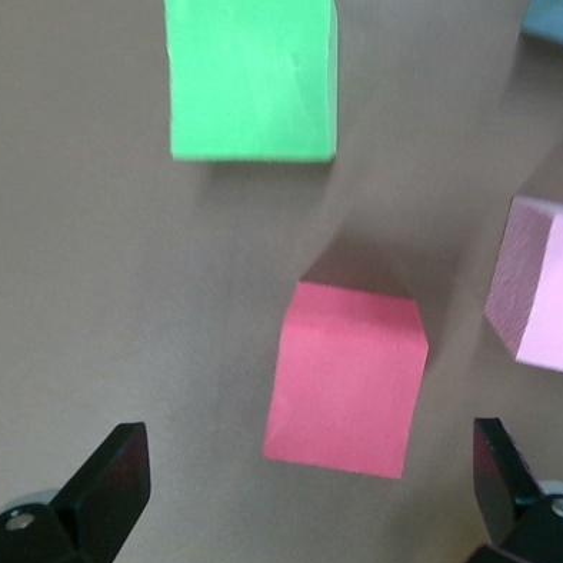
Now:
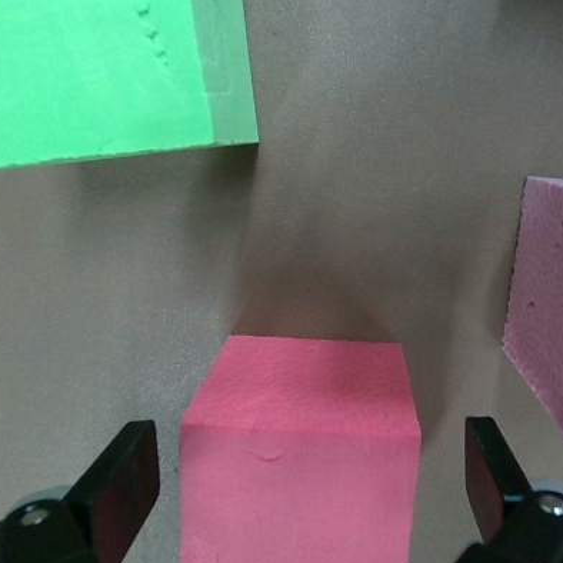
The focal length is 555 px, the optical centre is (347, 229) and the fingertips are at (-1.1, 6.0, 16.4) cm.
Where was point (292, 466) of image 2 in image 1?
[346, 359]
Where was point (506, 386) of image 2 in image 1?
[484, 337]
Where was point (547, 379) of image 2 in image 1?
[510, 326]
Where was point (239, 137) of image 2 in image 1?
[332, 151]
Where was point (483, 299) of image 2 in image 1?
[475, 276]
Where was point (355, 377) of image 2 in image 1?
[386, 314]
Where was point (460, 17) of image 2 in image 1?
[481, 85]
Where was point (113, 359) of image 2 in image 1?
[216, 288]
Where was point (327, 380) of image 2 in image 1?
[369, 313]
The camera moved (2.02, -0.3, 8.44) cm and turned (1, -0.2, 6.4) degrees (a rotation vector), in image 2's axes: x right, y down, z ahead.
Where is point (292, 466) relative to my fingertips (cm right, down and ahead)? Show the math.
In image 1: (346, 359)
Lens distortion: small
Corrected for the turn = (346, 359) rotated by (-1, 0.2, -6.4) degrees = (363, 368)
Shift in y = 368 - 466 = -98 px
Pixels from centre = 368 - 229 = 139 px
Depth = (focal length × move down - pixels from centre × move ahead) / shift = (555 × (-0.3) - 139 × 8.44) / (-98) = (-166.5 - 1173.16) / (-98) = -1339.66 / (-98) = 13.7 cm
Right of the camera = (x - centre x) × depth / focal length = (292 - 347) × 13.7 / 555 = -1.4 cm
Down from the camera = (y - centre y) × depth / focal length = (466 - 229) × 13.7 / 555 = 5.9 cm
From the fingertips = (right, down, depth) - fingertips = (-1.4, 5.9, 13.7) - (-1.1, 6.0, 16.4) = (-0.3, -0.1, -2.7) cm
Would closing now pinch that exact spot? maybe
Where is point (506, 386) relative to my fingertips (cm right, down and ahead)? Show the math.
In image 1: (484, 337)
Lens distortion: small
Corrected for the turn = (484, 337) rotated by (-1, 0.2, -6.4) degrees = (498, 331)
Shift in y = 331 - 386 = -55 px
Pixels from centre = 331 - 229 = 102 px
Depth = (focal length × move down - pixels from centre × move ahead) / shift = (555 × (-0.3) - 102 × 8.44) / (-55) = (-166.5 - 860.88) / (-55) = -1027.38 / (-55) = 18.7 cm
Right of the camera = (x - centre x) × depth / focal length = (506 - 347) × 18.7 / 555 = 5.4 cm
Down from the camera = (y - centre y) × depth / focal length = (386 - 229) × 18.7 / 555 = 5.3 cm
From the fingertips = (right, down, depth) - fingertips = (5.4, 5.3, 18.7) - (-1.1, 6.0, 16.4) = (6.5, -0.7, 2.3) cm
Would closing now pinch that exact spot? no
